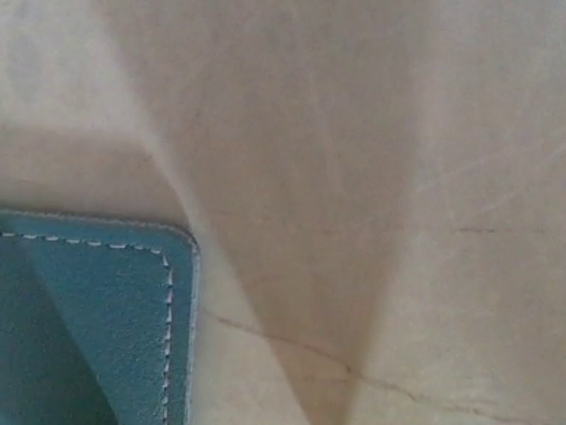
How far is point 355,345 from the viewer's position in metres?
0.086

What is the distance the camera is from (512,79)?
2.82 inches

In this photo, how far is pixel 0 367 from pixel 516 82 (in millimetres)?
83

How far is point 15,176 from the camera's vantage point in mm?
77

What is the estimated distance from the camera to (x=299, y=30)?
0.070 metres

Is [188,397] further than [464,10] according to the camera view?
Yes

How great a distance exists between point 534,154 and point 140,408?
0.067 metres

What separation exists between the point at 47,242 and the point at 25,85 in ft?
0.071

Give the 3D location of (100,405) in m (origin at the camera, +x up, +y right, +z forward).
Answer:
(-0.031, -0.029, 0.088)

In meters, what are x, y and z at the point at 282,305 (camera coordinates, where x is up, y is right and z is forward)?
(-0.014, 0.000, 0.084)

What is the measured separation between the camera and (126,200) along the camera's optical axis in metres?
0.078

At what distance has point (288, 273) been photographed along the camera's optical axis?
82 millimetres

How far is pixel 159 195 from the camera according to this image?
0.255 feet

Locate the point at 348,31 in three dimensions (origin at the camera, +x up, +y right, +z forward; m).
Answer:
(0.021, 0.007, 0.070)

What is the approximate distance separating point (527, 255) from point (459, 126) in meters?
0.021

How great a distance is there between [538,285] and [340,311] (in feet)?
0.088

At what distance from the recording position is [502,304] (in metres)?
0.083

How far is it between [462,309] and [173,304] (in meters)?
0.041

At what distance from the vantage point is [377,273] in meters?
0.081
